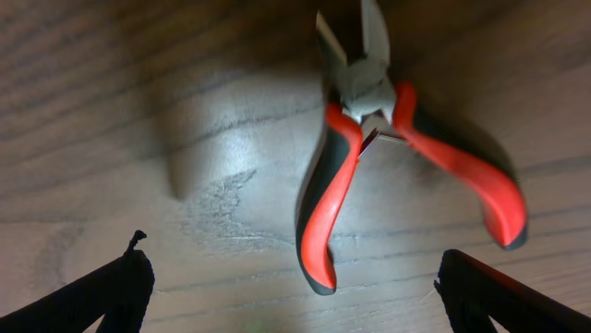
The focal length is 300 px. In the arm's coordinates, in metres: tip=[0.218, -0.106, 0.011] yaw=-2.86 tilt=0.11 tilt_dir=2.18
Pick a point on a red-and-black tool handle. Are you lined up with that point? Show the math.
Red-and-black tool handle: pixel (325, 192)
Spot straight below the gripper: (290, 229)
Gap right in the picture ≈ 0.011 m
Gap up in the picture ≈ 0.022 m
Picture right, in the arm's axes = (cos(yaw), sin(yaw)) = (cos(-2.86), sin(-2.86)) = (-0.961, -0.278)
Picture up, in the arm's axes = (-sin(yaw), cos(yaw)) = (0.278, -0.961)
Move = gap right × picture right + gap up × picture up = 0.011 × (-0.961, -0.278) + 0.022 × (0.278, -0.961) = (-0.004, -0.024) m
Target = tip + move = (0.218, -0.106) + (-0.004, -0.024) = (0.214, -0.130) m
Distance to move = √((-0.004)² + (-0.024)²) = 0.024 m
Lined up (within 0.02 m)? 0.024 ≥ 0.02, so no
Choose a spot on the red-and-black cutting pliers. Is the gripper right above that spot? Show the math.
Red-and-black cutting pliers: pixel (360, 81)
Spot straight below the gripper: (290, 229)
Gap right in the picture ≈ 0.019 m
Gap up in the picture ≈ 0.057 m
Picture right, in the arm's axes = (cos(yaw), sin(yaw)) = (cos(-2.86), sin(-2.86)) = (-0.961, -0.278)
Picture up, in the arm's axes = (-sin(yaw), cos(yaw)) = (0.278, -0.961)
Move = gap right × picture right + gap up × picture up = 0.019 × (-0.961, -0.278) + 0.057 × (0.278, -0.961) = (-0.002, -0.060) m
Target = tip + move = (0.218, -0.106) + (-0.002, -0.060) = (0.216, -0.166) m
Distance to move = √((-0.002)² + (-0.060)²) = 0.060 m
Lined up (within 0.02 m)? 0.060 ≥ 0.02, so no
